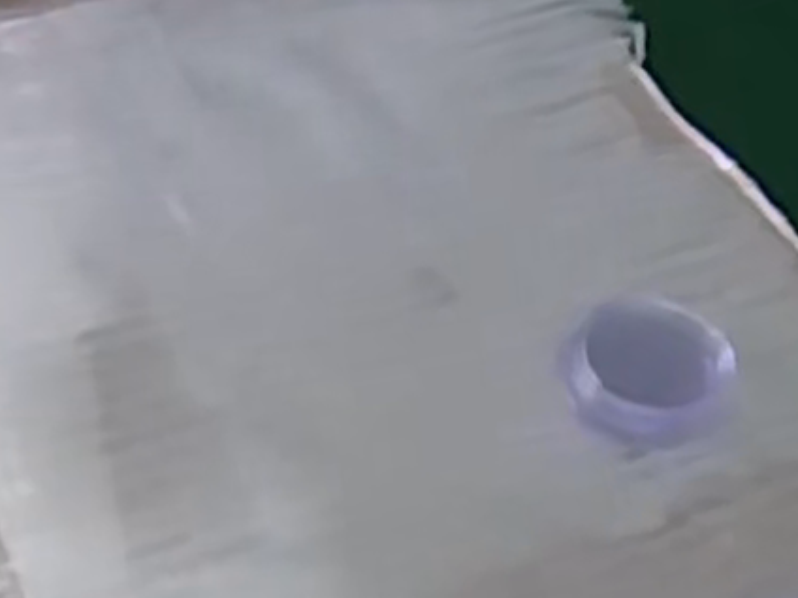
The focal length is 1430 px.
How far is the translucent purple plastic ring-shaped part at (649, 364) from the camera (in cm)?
42.7
